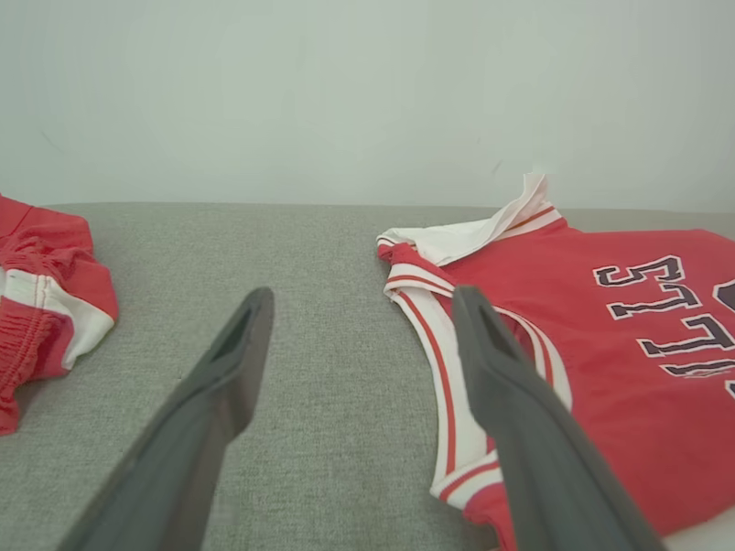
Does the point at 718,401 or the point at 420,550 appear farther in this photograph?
the point at 718,401

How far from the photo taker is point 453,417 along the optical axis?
21.6cm

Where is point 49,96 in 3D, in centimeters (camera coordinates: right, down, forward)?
(-38.6, -21.8, 52.2)

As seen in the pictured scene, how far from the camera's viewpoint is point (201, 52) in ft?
1.705

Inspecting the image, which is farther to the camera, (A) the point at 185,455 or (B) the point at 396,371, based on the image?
(B) the point at 396,371

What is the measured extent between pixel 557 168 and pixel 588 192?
0.066 meters

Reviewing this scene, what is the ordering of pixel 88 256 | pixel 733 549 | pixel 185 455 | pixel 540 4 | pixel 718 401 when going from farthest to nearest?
pixel 540 4 > pixel 88 256 > pixel 718 401 > pixel 733 549 > pixel 185 455

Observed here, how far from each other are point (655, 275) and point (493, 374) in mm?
280

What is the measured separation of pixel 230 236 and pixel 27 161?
1.293 feet

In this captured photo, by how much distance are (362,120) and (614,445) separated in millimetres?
492

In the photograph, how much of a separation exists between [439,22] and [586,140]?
26.0 centimetres

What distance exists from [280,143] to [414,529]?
1.659 ft

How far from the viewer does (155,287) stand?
0.962 feet

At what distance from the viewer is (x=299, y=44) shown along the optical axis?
0.527m

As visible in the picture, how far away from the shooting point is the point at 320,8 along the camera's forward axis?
51.1 centimetres

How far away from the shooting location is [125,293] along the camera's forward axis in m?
0.287

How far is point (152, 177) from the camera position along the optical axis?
58.2cm

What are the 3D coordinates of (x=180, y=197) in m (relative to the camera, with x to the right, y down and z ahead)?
(-0.255, -0.106, 0.598)

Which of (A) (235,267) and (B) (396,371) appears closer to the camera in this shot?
(B) (396,371)

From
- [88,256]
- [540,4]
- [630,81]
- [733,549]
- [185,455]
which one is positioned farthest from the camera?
[630,81]

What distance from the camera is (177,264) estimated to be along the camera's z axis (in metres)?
0.320

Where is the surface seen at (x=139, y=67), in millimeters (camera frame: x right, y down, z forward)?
(-271, -248, 519)

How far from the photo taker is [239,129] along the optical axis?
22.26 inches
